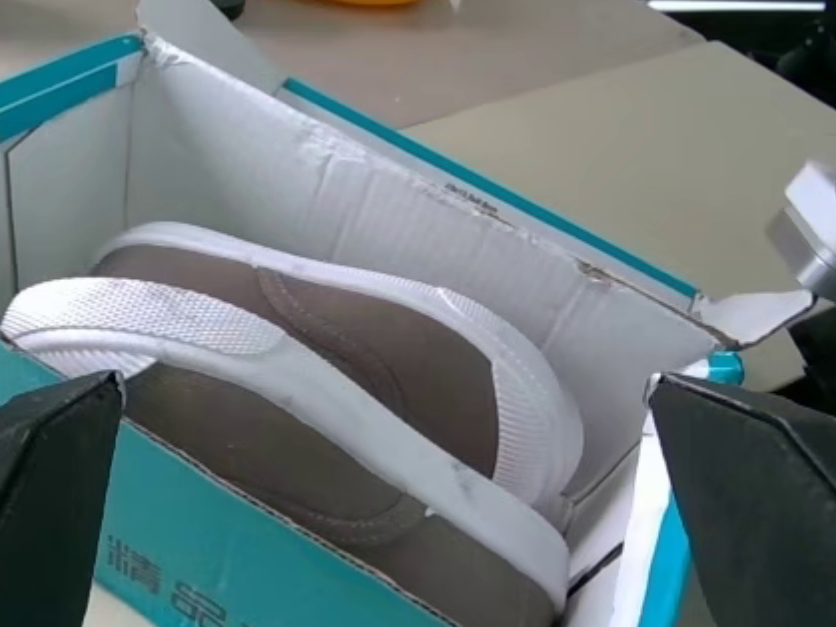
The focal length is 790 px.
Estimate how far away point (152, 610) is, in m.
0.204
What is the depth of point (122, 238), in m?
0.227
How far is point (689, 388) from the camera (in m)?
0.096
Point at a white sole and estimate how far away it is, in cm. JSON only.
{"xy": [76, 324], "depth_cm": 17.4}
